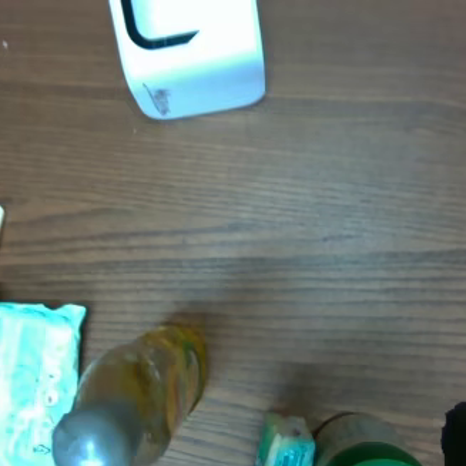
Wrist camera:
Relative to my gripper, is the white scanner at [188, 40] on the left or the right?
Left
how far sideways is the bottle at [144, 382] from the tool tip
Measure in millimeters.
Left: 36 mm
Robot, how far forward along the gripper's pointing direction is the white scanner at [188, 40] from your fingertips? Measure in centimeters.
23.7 cm
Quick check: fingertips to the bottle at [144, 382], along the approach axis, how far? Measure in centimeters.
9.4 cm
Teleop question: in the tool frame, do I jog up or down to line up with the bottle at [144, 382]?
Down
